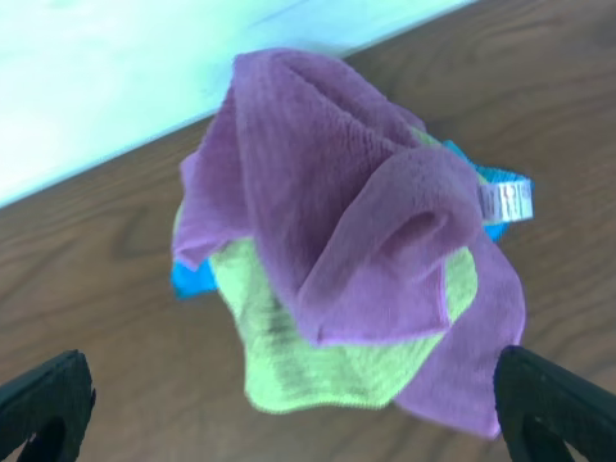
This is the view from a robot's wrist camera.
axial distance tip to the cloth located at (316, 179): 17 cm
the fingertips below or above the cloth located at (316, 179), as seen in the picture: Below
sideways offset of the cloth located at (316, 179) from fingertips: Right: 2 cm
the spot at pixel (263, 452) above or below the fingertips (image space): Below
